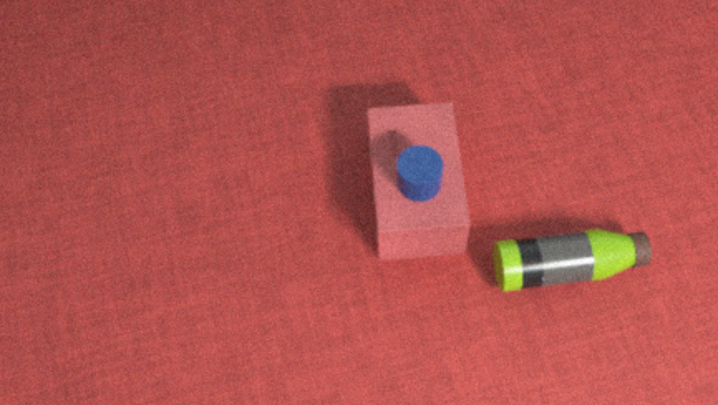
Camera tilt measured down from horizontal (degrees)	61°
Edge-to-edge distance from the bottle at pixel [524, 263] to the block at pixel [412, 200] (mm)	23 millimeters
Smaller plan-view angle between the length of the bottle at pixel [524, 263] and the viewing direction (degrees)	87°
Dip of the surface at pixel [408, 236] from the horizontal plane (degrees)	88°
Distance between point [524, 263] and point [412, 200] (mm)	107 millimeters
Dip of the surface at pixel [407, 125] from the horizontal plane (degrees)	0°
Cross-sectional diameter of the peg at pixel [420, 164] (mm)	38 millimeters
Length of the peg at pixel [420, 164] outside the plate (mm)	29 millimeters
